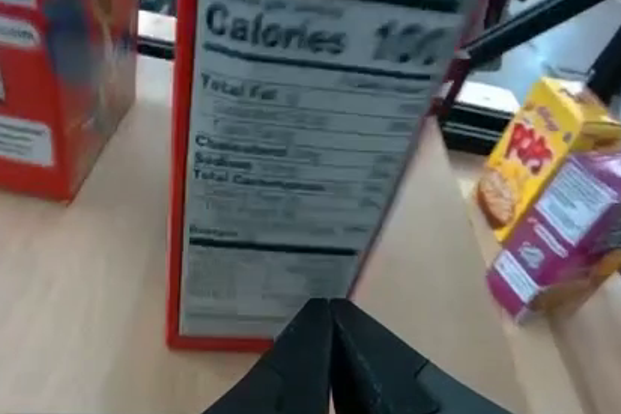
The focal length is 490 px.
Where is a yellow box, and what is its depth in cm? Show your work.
Position in the image: (561, 125)
Edge pixels: (476, 195), (598, 100)
Size in pixels = sqrt((598 - 476)^2 + (195 - 100)^2) = 155 px
Actual size: about 12.5 cm
Depth = focal length * actual size / size in pixels = 490 * 12.5 / 155 = 39.5 cm
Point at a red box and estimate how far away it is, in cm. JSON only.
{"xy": [6, 36], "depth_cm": 11.2}
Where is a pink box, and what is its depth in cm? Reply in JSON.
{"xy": [614, 194], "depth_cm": 28.4}
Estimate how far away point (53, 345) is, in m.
0.118
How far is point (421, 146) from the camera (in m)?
0.220
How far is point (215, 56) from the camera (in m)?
0.074
